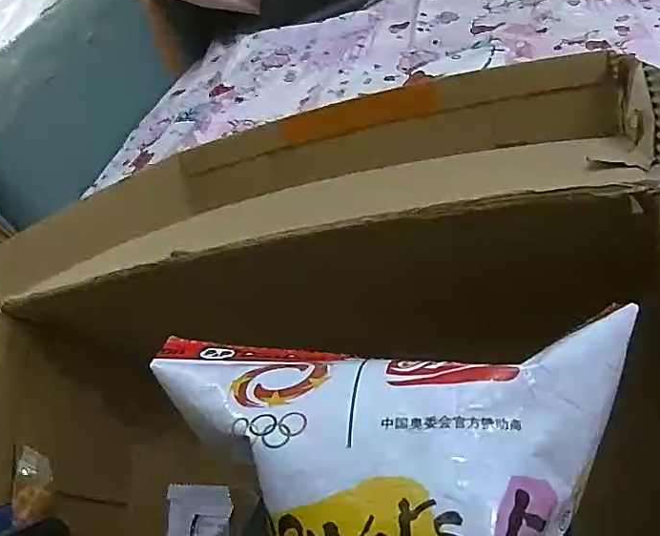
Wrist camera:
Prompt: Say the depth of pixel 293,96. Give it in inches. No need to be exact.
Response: Its depth is about 24in.

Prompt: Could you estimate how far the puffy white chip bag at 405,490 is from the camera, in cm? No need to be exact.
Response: Close to 8cm.

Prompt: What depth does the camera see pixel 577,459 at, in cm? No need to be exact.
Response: Its depth is about 9cm.

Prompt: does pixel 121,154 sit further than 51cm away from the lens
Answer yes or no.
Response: Yes.

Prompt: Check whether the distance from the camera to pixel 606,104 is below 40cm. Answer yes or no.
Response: Yes.

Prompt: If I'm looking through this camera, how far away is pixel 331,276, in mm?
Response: That's 198mm.

